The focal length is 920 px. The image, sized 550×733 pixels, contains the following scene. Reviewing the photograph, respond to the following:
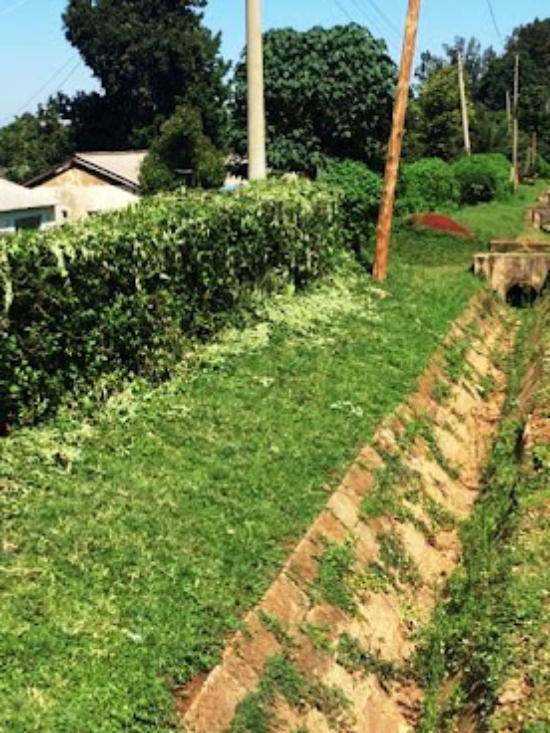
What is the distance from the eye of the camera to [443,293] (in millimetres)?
17875

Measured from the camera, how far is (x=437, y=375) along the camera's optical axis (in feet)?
41.9

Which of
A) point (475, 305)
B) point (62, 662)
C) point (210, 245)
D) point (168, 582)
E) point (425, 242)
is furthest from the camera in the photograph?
point (425, 242)

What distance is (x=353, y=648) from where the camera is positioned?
669 cm

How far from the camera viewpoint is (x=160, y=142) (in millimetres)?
45533

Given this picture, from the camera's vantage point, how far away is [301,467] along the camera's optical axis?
27.5 ft

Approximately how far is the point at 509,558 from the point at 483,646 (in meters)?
0.99

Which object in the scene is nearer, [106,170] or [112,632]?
[112,632]

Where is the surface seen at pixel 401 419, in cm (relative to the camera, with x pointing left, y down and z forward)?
(-143, 58, 1055)

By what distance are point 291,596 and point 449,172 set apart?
98.5 ft

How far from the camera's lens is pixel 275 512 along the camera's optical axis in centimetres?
747

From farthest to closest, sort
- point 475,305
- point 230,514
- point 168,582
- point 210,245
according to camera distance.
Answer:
1. point 475,305
2. point 210,245
3. point 230,514
4. point 168,582

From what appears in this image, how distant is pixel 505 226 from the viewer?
31154 millimetres

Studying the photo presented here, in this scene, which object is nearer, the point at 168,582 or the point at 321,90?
the point at 168,582

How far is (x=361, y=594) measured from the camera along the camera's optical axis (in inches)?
289

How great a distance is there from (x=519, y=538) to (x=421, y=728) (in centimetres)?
154

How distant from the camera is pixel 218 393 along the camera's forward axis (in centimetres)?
977

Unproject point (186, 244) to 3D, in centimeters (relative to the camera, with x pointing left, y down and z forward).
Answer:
(107, -148, 1090)

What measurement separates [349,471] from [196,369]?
2.62 metres

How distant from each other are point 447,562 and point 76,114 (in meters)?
61.0

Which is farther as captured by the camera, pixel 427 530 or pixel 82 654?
pixel 427 530

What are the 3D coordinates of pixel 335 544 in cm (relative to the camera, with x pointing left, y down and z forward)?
(-48, 139, 750)

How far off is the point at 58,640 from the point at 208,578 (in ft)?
4.09
